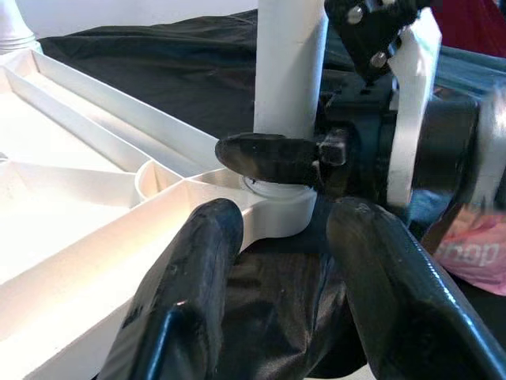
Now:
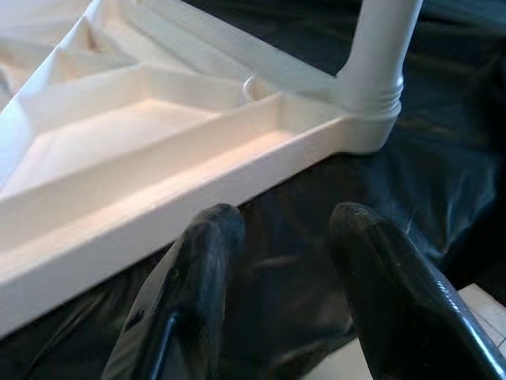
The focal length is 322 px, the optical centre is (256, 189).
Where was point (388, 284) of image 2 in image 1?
on the gripper
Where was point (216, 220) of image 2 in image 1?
on the gripper
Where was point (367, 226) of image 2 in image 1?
on the gripper
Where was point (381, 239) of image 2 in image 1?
on the gripper
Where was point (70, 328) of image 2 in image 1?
out of view
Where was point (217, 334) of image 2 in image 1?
on the gripper
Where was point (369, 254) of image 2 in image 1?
on the gripper
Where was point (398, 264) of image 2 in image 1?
on the gripper
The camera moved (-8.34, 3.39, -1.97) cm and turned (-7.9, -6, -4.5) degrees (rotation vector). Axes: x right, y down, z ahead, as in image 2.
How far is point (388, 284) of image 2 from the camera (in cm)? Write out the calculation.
In image 1: it moves with the camera, so can't triangulate
Depth: about 6.5 cm
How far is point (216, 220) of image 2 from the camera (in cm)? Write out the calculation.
In image 1: it moves with the camera, so can't triangulate
Depth: about 8.4 cm
